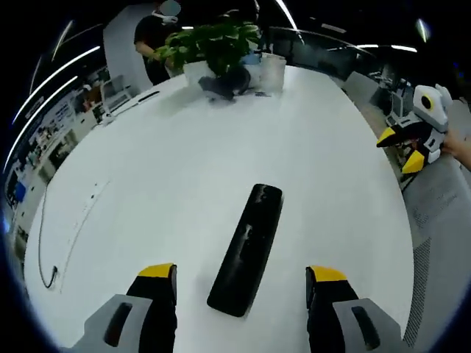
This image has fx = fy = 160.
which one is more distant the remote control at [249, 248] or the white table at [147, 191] the white table
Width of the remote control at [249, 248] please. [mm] 40 millimeters
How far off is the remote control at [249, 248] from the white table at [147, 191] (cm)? 17 centimeters
